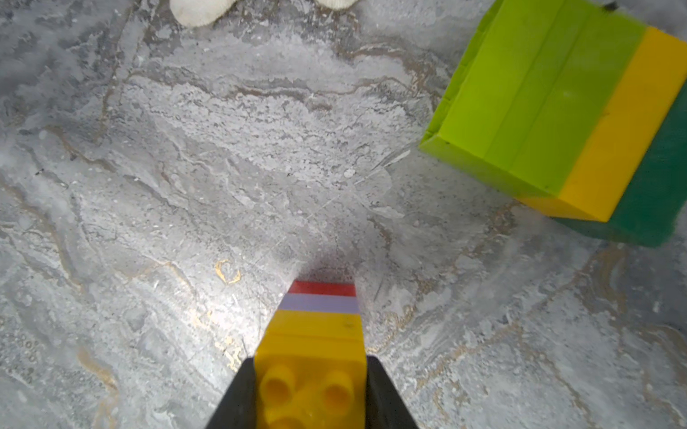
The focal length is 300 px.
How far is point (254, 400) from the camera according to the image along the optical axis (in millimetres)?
80

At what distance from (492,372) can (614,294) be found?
62 millimetres

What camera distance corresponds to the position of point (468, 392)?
0.150 meters

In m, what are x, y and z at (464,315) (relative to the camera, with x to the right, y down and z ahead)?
(0.055, 0.043, 0.148)

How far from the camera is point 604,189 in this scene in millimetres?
114

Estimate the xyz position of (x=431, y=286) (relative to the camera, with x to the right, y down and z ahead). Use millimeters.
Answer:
(40, 31, 147)

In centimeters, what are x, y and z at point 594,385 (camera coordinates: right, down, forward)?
(11.3, 7.2, 15.1)

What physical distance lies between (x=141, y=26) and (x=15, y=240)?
12.2cm

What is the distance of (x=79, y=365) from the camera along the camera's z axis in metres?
0.146

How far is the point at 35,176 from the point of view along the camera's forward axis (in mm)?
138

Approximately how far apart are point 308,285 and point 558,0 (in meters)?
0.138

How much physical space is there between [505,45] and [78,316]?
8.77 inches

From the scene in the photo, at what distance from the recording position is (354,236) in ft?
0.474

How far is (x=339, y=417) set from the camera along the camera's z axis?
0.276 feet

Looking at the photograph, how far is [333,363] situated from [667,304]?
6.25 inches

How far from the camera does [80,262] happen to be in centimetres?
14.2

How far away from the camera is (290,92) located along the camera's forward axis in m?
0.139

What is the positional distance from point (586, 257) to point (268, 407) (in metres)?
0.148
